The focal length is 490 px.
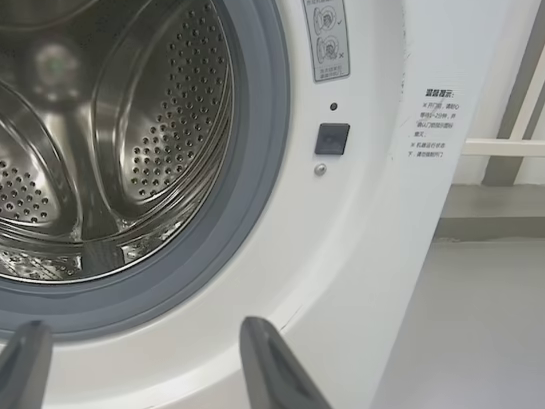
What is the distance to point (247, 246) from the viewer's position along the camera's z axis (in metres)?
0.374

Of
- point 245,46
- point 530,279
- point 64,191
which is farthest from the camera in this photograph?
point 530,279

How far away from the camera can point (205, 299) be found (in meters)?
0.382

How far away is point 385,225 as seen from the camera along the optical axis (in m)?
0.385

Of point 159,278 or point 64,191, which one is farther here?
point 64,191

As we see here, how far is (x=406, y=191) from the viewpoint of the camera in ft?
1.252

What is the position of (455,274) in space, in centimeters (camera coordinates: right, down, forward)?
(39.8, 16.3, 120.8)

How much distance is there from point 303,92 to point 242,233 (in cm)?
10.5

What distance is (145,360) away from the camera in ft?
1.265

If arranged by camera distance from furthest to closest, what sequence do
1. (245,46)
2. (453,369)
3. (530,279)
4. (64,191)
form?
1. (530,279)
2. (453,369)
3. (64,191)
4. (245,46)

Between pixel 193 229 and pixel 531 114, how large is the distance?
145.2 cm

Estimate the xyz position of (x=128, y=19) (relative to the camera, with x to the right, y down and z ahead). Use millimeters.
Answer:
(-159, -207, 539)

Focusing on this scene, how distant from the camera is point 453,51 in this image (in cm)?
35.2

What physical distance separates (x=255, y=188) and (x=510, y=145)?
135.8 centimetres

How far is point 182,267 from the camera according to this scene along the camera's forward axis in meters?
0.362

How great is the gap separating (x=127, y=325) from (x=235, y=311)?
88mm

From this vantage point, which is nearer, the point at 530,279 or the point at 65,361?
the point at 65,361

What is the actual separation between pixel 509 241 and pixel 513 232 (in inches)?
1.38

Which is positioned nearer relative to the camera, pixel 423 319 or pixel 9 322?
pixel 9 322

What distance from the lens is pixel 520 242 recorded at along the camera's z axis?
140.8 cm

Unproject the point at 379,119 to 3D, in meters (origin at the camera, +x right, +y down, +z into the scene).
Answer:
(0.069, -0.056, 0.362)

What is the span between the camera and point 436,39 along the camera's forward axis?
344 millimetres

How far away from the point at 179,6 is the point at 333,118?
278 mm
